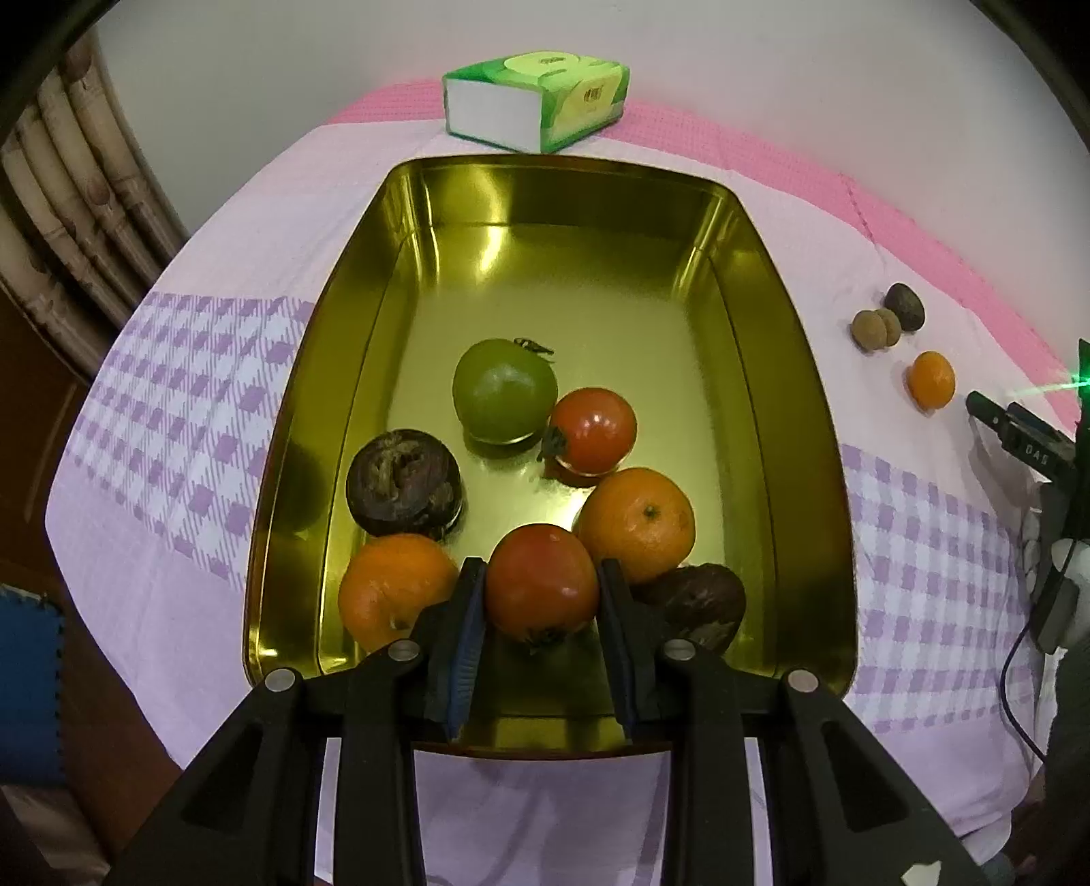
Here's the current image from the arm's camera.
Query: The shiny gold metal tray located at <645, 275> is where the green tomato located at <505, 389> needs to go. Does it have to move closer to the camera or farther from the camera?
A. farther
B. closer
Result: A. farther
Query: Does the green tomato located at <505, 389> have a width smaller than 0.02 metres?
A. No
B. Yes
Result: A. No
